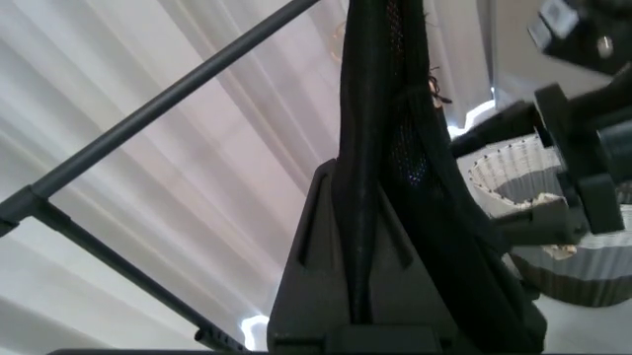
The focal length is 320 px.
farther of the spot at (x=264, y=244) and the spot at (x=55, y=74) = The spot at (x=264, y=244)
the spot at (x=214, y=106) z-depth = 98.2 centimeters
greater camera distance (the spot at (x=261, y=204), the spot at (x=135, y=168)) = The spot at (x=261, y=204)
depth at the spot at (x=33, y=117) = 78.2 centimeters
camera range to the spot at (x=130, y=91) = 85.2 centimeters
